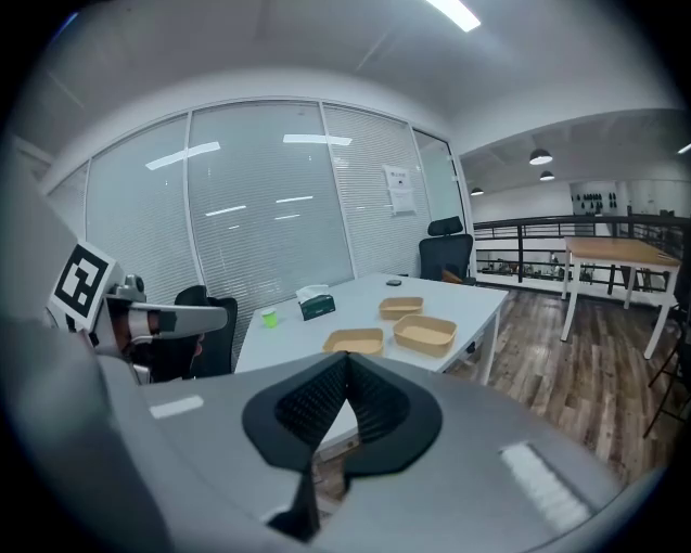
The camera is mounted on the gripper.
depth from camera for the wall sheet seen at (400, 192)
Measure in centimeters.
146 cm
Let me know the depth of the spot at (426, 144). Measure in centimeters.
170 cm
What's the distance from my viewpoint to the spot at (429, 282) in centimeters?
86 cm
